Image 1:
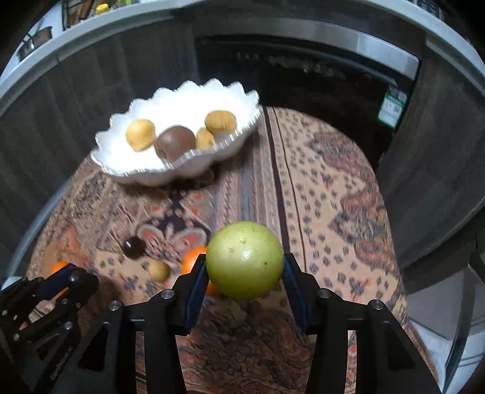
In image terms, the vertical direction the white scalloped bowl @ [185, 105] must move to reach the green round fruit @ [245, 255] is down.
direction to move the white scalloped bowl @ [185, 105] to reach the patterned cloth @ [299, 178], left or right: right
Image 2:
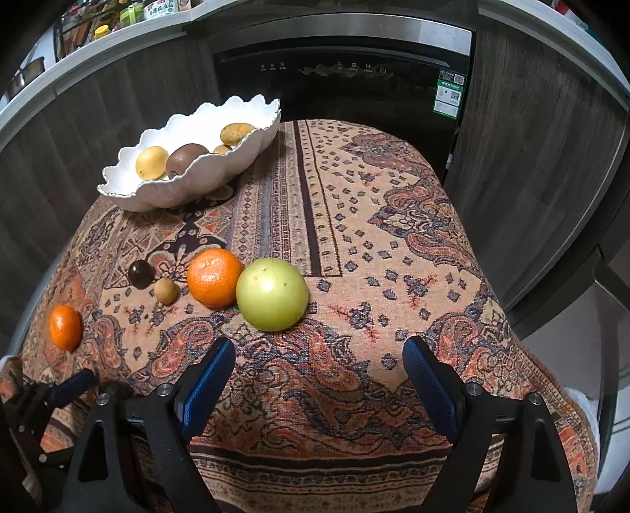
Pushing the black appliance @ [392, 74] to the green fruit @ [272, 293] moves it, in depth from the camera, closer
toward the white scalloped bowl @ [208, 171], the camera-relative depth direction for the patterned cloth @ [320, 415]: farther
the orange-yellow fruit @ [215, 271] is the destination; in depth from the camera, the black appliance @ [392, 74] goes closer
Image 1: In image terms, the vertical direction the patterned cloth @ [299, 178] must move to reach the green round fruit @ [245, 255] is down.
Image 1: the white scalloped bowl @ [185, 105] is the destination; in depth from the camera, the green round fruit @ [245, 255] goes farther
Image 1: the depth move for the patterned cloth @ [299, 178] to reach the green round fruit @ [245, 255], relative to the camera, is closer
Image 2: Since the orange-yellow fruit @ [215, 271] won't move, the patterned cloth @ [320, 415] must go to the left in the image to meet it.
